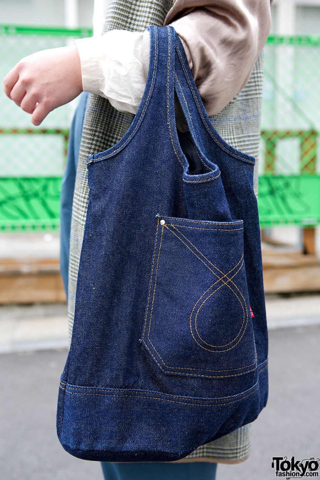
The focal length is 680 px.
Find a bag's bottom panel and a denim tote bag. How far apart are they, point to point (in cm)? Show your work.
Bag's bottom panel: at (148, 422), depth ≈ 76.4 cm
Denim tote bag: at (164, 284), depth ≈ 75.5 cm
Offset in the image plane ≈ 15.6 cm
Depth offset = 76.4 - 75.5 = 0.9 cm
Straight-line distance = √(offset in the image plane² + depth offset²) = √(15.6² + 0.9²) = 15.6 cm
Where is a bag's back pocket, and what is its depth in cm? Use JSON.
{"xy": [198, 300], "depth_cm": 74.1}
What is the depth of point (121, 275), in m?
0.784
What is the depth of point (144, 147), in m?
0.768
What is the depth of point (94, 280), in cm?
77.3
